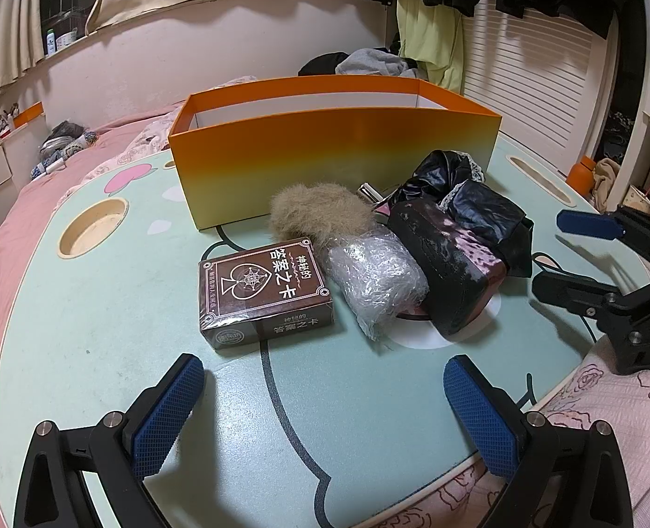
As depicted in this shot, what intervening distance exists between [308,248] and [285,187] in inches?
2.35

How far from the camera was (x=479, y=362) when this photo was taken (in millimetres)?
114

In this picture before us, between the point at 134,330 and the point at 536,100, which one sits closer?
the point at 134,330

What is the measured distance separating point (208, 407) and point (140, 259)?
11.2 centimetres

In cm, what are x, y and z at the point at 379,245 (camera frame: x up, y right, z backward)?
(0.8, 2.3, -12.1)

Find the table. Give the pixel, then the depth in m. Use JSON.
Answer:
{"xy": [90, 337], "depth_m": 0.116}

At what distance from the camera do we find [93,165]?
73.1 cm

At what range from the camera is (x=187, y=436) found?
89 mm

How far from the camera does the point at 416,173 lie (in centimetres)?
15.7

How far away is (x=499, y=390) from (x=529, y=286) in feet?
0.34

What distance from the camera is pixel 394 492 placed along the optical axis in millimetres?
77

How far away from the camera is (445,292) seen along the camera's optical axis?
0.11 metres

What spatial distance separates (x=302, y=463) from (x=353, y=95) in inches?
11.83

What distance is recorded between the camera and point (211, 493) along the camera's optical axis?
7.4cm

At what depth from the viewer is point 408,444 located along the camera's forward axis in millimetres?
90

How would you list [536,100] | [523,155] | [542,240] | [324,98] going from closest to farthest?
[542,240] → [324,98] → [523,155] → [536,100]

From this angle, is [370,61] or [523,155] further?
[370,61]

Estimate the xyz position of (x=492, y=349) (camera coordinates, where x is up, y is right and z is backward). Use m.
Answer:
(-0.041, 0.082, -0.118)
